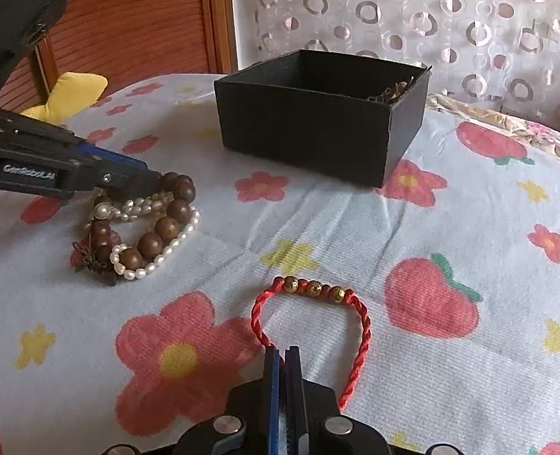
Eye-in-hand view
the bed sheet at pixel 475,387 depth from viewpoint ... 10.9 cm
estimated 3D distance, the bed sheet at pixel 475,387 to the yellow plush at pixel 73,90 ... 79.0 cm
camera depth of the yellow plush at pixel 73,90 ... 58.4 cm
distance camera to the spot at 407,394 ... 11.1 cm
